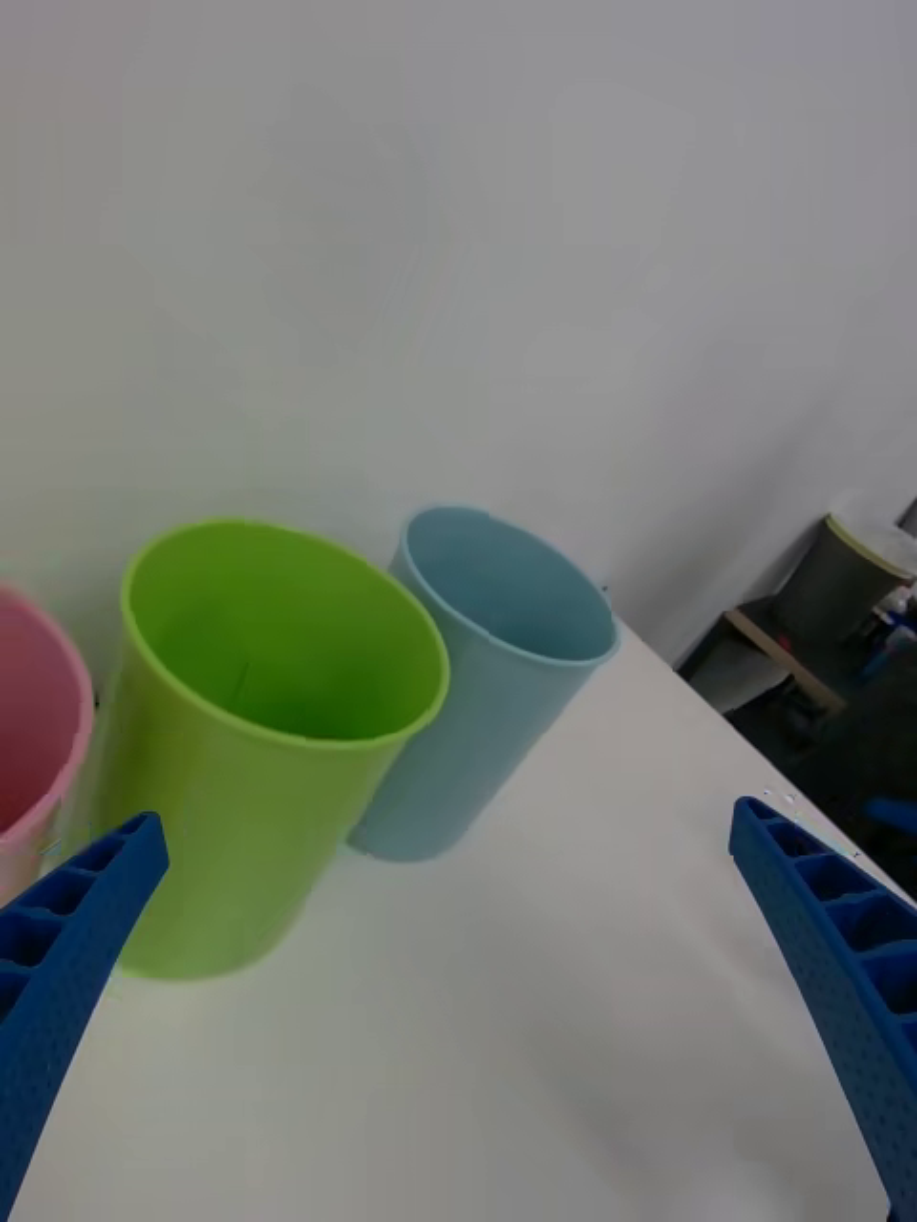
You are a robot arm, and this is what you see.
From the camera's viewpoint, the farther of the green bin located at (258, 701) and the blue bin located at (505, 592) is the blue bin.
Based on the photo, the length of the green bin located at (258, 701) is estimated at 10 inches.
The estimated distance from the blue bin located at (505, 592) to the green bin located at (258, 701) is 8 inches.
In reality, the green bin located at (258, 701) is 5 inches wide.
